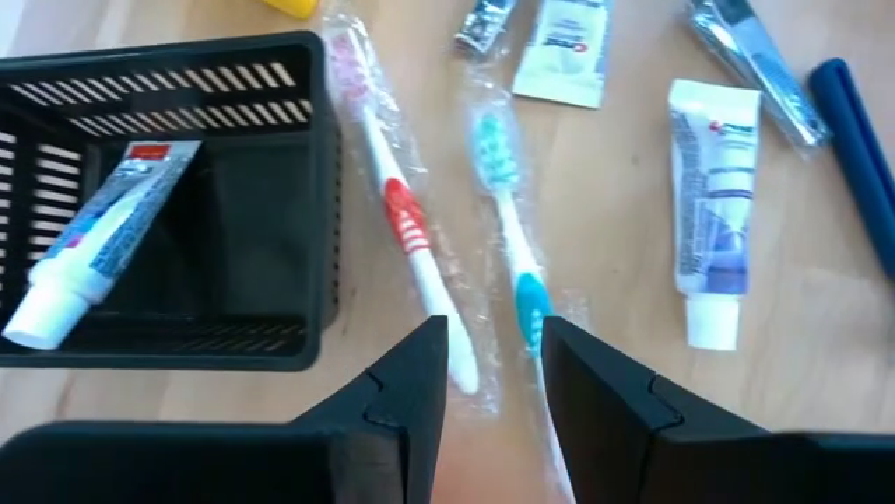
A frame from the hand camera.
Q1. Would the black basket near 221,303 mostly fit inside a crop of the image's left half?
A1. yes

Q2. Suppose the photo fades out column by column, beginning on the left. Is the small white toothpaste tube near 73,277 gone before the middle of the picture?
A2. yes

